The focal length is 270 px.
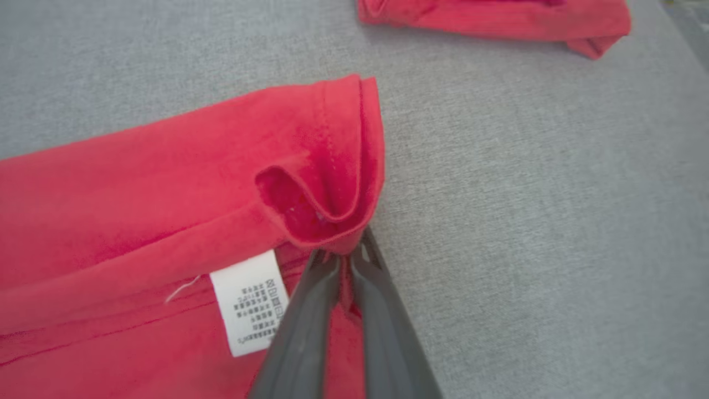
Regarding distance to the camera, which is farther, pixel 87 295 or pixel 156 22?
pixel 156 22

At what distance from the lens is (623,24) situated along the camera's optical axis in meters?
0.129

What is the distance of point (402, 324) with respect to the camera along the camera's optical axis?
0.063m

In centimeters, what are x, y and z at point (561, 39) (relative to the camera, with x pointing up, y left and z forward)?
(9.4, -10.8, 13.7)

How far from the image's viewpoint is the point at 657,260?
0.409 feet

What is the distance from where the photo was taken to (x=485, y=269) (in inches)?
4.81

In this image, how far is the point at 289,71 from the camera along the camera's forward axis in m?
0.141

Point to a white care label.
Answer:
(252,302)

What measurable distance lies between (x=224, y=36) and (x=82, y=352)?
0.170 meters

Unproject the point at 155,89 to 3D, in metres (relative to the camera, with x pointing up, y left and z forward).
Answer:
(0.068, 0.103, 0.138)

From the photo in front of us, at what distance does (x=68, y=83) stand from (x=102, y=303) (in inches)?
4.85

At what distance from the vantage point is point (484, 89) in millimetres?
141

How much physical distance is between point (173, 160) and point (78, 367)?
99mm

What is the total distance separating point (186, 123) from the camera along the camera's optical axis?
12.6 centimetres

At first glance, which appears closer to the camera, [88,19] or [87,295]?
[87,295]

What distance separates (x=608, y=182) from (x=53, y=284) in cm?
25.8

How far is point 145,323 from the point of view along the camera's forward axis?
0.117 metres
